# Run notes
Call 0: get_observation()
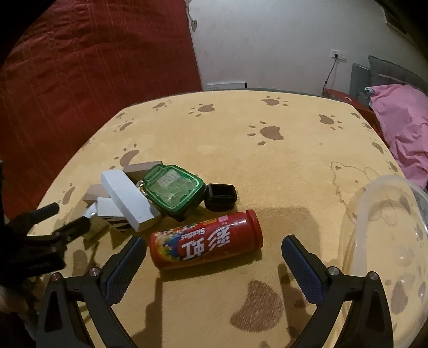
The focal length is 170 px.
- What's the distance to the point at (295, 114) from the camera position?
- 28cm
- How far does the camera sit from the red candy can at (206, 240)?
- 12cm
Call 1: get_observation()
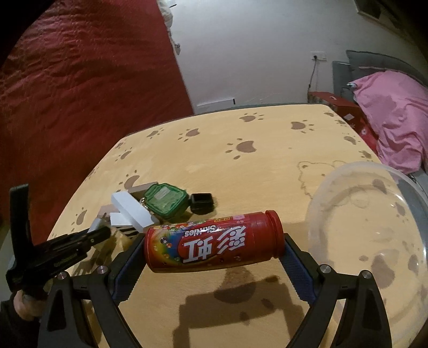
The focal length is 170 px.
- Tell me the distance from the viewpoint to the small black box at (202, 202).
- 20cm
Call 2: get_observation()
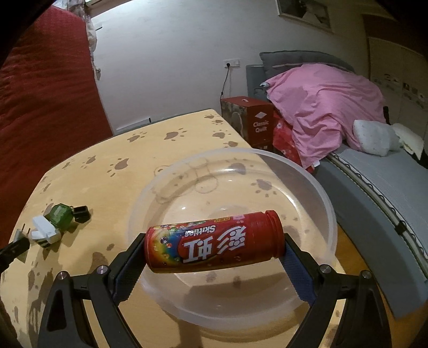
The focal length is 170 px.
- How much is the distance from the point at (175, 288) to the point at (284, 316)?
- 11cm
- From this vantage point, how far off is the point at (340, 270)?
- 12cm
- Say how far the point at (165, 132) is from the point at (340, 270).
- 47cm
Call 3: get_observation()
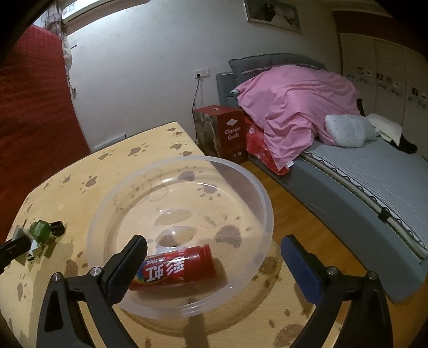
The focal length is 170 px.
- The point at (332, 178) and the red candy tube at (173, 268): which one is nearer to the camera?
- the red candy tube at (173, 268)
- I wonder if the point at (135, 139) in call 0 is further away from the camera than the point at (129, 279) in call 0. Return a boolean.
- true
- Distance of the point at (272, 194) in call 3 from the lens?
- 119cm
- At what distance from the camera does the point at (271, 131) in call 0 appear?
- 25cm
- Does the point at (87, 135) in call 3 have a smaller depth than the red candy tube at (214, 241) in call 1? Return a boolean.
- false
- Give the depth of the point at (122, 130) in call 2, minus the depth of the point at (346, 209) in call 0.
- 137cm
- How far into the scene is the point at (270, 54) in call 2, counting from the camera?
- 116cm
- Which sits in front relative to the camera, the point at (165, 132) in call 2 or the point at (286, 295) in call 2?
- the point at (286, 295) in call 2
